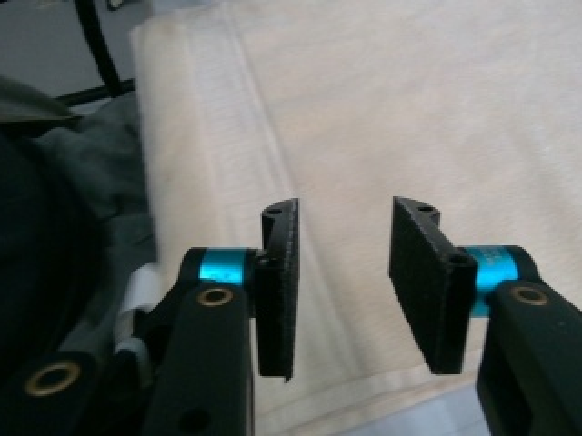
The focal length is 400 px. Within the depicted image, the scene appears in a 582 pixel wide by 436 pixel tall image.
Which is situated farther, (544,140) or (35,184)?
(35,184)

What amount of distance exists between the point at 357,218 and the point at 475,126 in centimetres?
10.0

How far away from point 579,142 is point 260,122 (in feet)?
0.618

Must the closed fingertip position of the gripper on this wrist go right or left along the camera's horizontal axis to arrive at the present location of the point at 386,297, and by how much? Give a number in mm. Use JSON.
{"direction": "right", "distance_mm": 30}

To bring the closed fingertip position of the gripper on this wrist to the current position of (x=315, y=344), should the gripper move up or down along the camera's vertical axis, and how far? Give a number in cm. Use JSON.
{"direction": "down", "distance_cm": 4.7}

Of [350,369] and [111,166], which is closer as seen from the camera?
[350,369]

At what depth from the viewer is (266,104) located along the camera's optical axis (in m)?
0.269

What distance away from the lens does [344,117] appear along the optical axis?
252 millimetres

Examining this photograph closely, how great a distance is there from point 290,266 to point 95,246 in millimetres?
261

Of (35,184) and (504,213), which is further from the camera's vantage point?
(35,184)

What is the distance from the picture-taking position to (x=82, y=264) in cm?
27.9

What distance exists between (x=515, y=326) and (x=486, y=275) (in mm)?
17

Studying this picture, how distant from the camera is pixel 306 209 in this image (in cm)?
21.1

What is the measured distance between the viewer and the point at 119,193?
32.8cm

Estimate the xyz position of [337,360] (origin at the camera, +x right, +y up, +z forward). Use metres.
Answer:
(0.019, -0.059, 0.162)

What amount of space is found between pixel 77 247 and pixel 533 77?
33.2 cm

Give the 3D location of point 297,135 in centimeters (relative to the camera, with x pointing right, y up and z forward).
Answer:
(0.4, 5.2, 24.7)

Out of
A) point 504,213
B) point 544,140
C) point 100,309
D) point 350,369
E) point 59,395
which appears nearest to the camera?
point 59,395

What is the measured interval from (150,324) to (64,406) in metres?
0.022

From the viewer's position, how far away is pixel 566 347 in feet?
0.181

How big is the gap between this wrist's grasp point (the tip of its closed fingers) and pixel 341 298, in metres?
0.073

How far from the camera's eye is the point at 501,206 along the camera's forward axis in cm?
19.7

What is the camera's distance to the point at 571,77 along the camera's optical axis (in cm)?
25.0

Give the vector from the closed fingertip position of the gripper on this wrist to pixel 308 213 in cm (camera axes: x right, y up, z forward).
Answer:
(-0.4, 0.9, 9.7)

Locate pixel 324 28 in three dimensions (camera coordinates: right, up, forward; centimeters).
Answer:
(2.8, 15.5, 32.1)

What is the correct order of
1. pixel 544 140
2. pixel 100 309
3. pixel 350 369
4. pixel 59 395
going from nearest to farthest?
pixel 59 395 < pixel 350 369 < pixel 544 140 < pixel 100 309

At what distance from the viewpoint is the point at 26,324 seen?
0.229m
